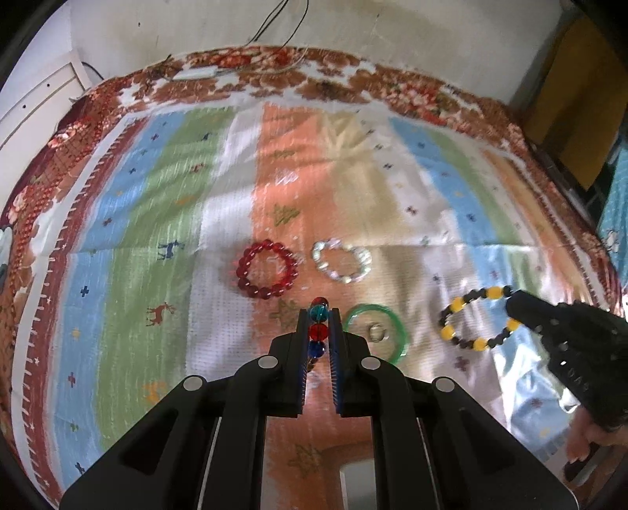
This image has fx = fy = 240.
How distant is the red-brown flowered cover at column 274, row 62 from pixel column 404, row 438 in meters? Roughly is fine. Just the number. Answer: 0.89
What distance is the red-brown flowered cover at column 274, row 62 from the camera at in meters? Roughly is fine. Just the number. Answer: 0.59
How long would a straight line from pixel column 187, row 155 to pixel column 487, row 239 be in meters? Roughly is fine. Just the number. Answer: 0.55
